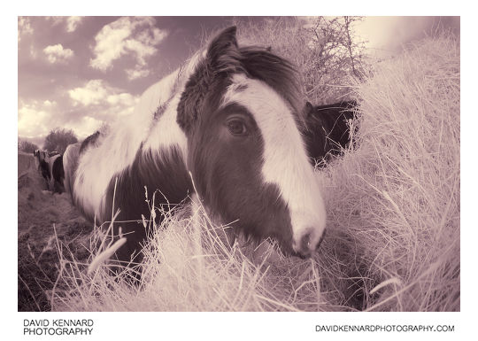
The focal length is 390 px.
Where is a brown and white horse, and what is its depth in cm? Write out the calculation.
Position in the image: (212, 147)
Edges: (65, 165), (303, 142)
Size in the image = √((303 − 65)² + (165 − 142)²) = 239 px
Real size ≈ 90.0 cm
Distance from the camera = focal length × real size ÷ size in the image = 390 × 90.0 ÷ 239 = 146.9 cm
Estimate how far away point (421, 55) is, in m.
1.825
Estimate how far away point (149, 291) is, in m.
1.479
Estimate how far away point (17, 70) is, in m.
1.742
